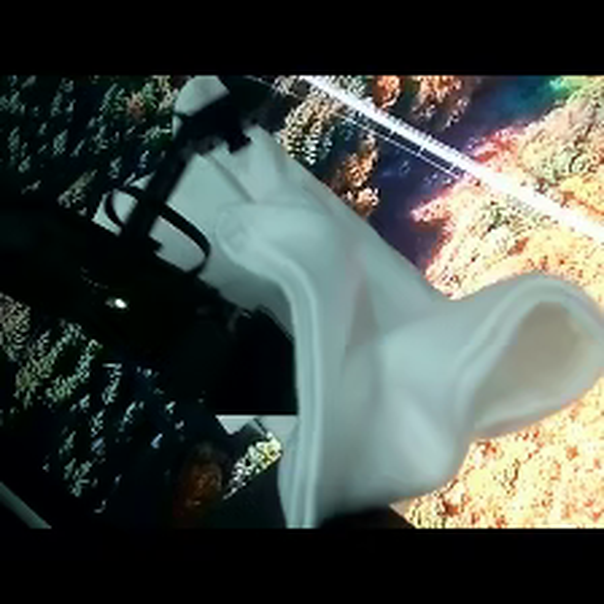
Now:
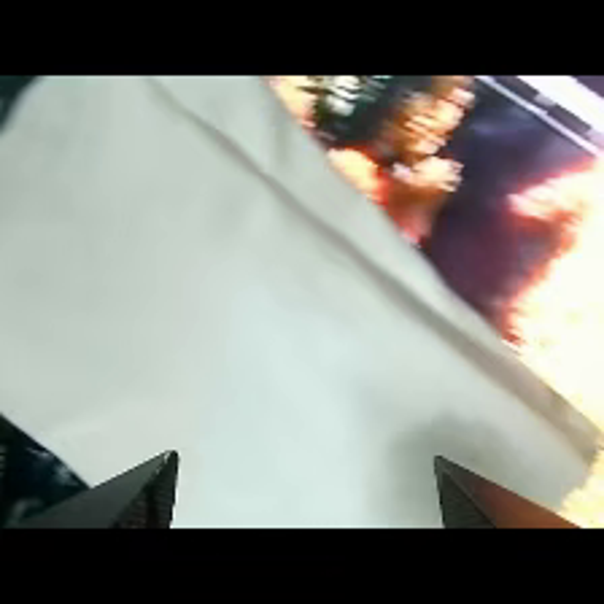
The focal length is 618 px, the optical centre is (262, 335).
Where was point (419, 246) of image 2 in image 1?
[371, 220]
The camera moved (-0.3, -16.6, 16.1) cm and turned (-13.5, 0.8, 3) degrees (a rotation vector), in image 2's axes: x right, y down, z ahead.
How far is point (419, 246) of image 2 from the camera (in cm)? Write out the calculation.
In image 1: (371, 220)
Lens distortion: small
Corrected for the turn = (371, 220) rotated by (13.5, -0.8, -3) degrees = (360, 54)
Disparity in y = 54 - 246 = -192 px
Pixels from centre = 54 - 335 = -281 px
Depth = (focal length * move down - pixels from centre * move ahead) / disparity = (618 * (-16.6) - (-281) * 16.1) / (-192) = (-10258.8 - (-4524.1)) / (-192) = -5734.7 / (-192) = 29.9 cm
